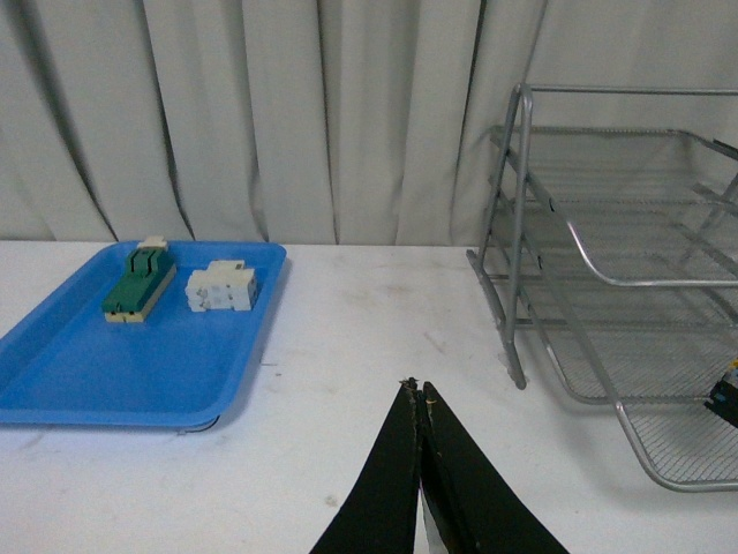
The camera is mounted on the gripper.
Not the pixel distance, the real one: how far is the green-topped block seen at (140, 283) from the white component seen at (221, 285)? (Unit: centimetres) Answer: 11.2
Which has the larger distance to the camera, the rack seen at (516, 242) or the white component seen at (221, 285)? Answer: white component
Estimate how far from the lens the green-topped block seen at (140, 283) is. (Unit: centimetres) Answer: 57.3
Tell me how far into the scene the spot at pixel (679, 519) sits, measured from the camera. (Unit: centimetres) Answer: 35.4
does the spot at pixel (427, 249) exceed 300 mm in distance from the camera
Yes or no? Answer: yes
